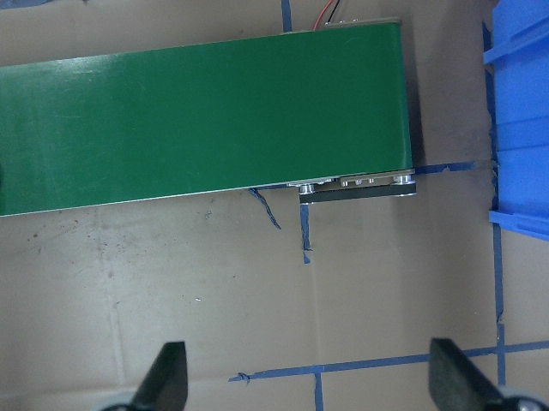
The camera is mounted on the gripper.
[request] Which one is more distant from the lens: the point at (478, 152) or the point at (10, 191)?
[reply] Seen from the camera, of the point at (478, 152) and the point at (10, 191) the further one is the point at (478, 152).
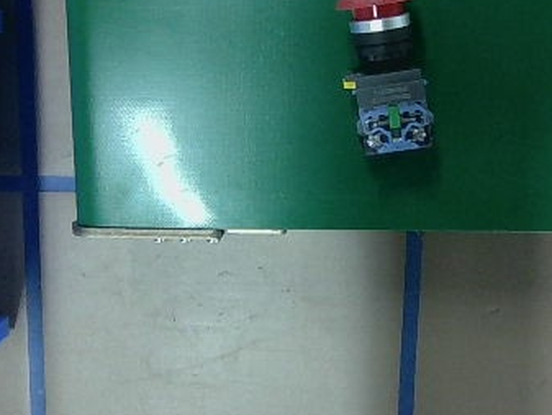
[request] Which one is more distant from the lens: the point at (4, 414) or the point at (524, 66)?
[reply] Seen from the camera, of the point at (4, 414) and the point at (524, 66) the further one is the point at (4, 414).
